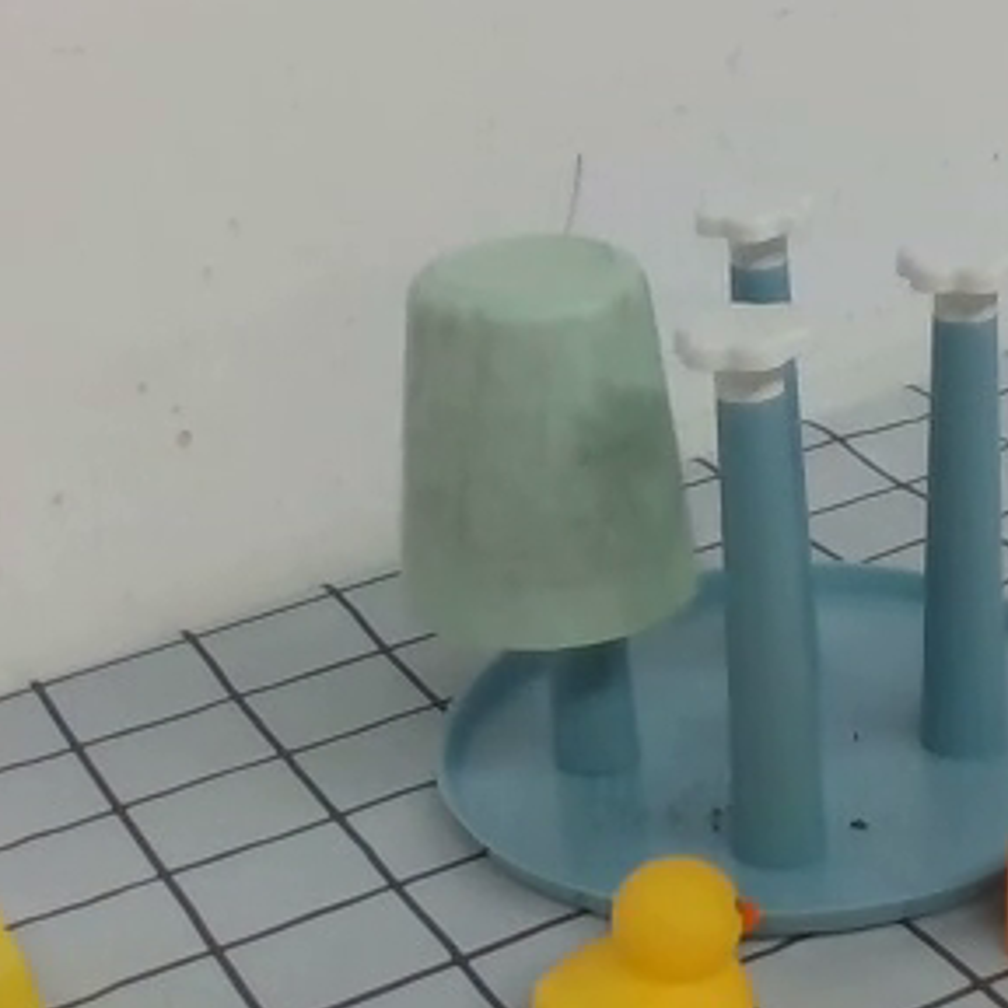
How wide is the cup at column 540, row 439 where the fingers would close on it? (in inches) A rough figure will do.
My estimate is 3 inches.
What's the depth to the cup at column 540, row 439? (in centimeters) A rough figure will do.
It's about 53 centimeters away.
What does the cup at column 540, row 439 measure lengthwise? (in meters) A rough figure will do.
Best guess, 0.10 meters.
